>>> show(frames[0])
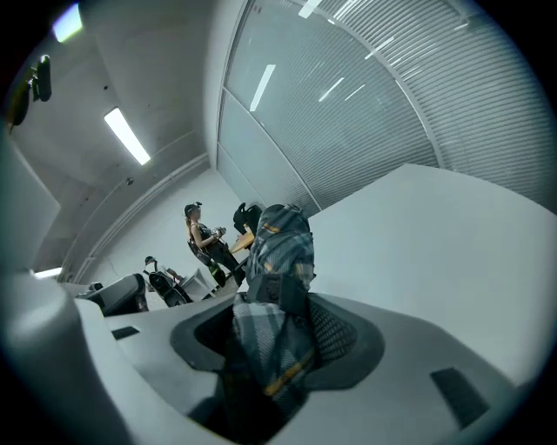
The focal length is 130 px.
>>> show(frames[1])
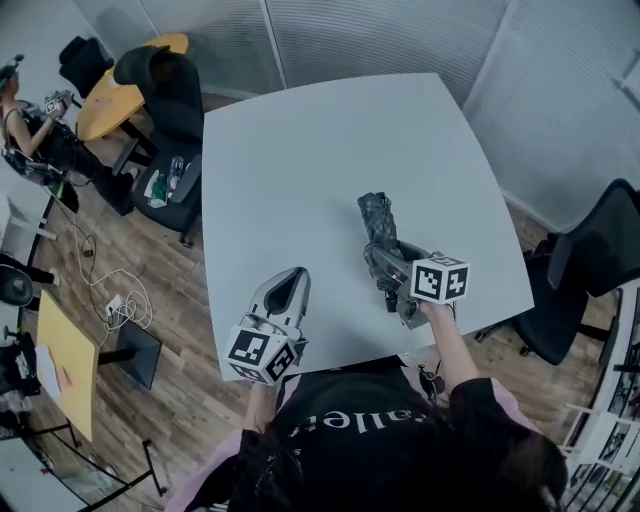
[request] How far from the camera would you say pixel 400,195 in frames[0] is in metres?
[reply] Approx. 0.36 meters
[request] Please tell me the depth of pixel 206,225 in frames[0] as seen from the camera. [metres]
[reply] Approx. 2.71 meters
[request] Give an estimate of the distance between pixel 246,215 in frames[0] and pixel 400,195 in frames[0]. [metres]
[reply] Approx. 0.97 meters
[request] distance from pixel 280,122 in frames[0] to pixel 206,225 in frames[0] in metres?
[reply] Approx. 2.55 meters
